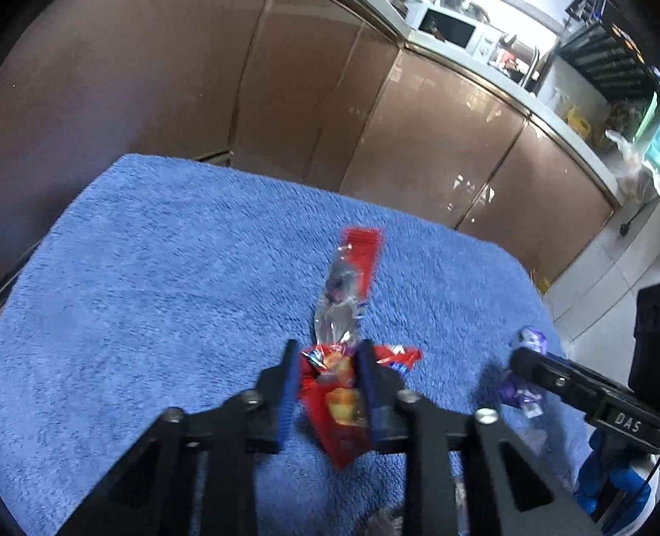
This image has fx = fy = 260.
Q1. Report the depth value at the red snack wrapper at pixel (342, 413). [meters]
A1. approx. 0.102 m

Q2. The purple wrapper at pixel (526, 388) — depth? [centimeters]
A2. approx. 12.3 cm

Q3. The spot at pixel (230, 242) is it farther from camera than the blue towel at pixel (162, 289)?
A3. yes

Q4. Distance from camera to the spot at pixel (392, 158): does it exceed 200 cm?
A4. no

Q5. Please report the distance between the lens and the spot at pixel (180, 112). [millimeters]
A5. approx. 243 mm

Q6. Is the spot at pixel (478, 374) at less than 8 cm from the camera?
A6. no

